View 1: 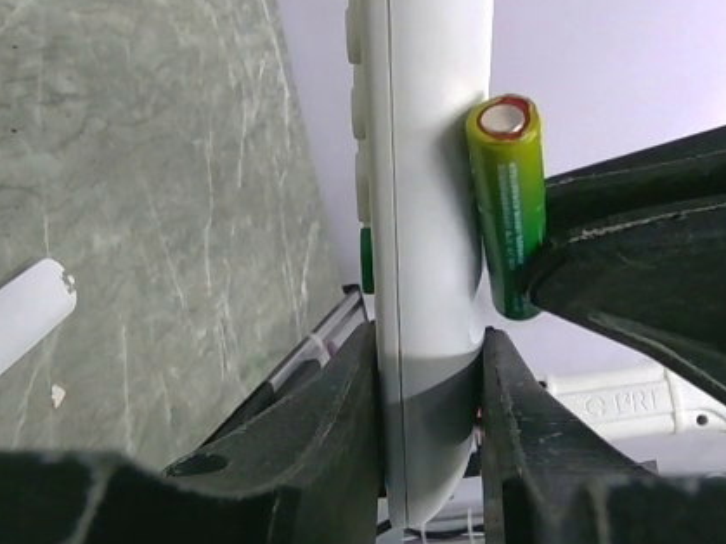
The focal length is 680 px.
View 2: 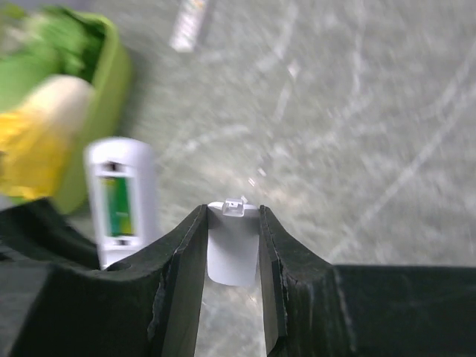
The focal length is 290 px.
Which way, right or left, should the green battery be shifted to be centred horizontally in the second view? right
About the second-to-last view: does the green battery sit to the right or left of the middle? right
